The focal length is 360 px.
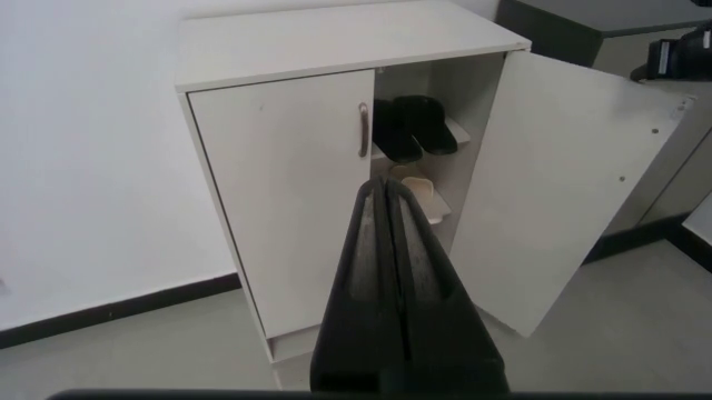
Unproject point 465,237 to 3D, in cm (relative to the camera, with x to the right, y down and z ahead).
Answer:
(24.9, 7.2, 80.9)

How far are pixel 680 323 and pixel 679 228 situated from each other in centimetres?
36.3

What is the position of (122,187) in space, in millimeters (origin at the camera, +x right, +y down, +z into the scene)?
(-466, -35, 737)

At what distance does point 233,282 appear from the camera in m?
1.010

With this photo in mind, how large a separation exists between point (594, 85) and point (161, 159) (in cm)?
75.0

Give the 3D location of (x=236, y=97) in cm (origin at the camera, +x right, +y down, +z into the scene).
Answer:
(-13.4, -12.3, 41.9)

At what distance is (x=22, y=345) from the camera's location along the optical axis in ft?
2.990

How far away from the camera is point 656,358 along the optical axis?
0.938 meters

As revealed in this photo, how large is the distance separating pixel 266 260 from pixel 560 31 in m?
0.636

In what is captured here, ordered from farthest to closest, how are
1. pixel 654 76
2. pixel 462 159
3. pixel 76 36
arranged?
pixel 462 159
pixel 76 36
pixel 654 76

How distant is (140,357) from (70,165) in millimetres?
501

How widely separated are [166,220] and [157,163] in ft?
0.500

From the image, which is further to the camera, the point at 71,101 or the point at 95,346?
the point at 95,346

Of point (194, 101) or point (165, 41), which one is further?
point (165, 41)

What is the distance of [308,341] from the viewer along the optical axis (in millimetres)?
899

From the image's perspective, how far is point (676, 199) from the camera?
1053mm

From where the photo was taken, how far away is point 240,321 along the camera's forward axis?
0.966 metres

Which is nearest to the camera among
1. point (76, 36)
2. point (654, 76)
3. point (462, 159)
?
point (654, 76)

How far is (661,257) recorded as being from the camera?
113.8cm

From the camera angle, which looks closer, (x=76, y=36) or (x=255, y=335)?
(x=76, y=36)

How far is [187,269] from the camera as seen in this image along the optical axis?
3.070 feet

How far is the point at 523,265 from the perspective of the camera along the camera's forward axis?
75.9cm

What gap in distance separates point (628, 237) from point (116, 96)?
137.4 centimetres
